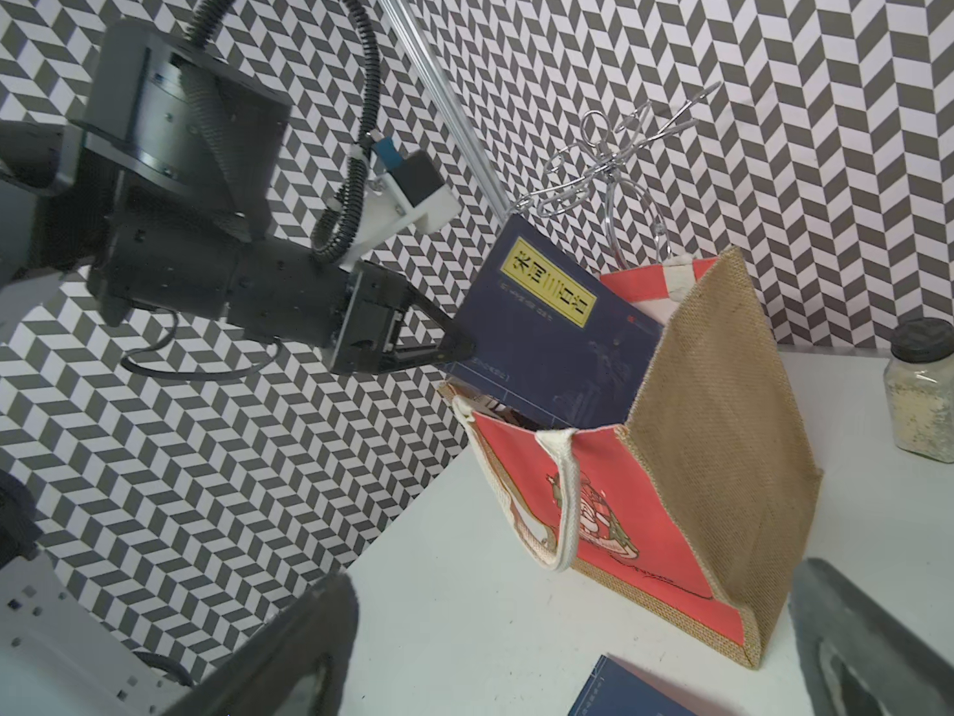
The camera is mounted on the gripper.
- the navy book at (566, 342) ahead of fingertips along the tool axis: 27.4 centimetres
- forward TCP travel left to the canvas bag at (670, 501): 13.4 centimetres
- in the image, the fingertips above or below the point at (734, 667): Above
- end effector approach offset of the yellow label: 28.0 centimetres
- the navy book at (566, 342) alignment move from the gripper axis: Right by 2.3 centimetres, down by 8.0 centimetres
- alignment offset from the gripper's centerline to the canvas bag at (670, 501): Right by 7.8 centimetres, down by 11.0 centimetres
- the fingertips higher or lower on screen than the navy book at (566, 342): Lower
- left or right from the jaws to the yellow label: Left
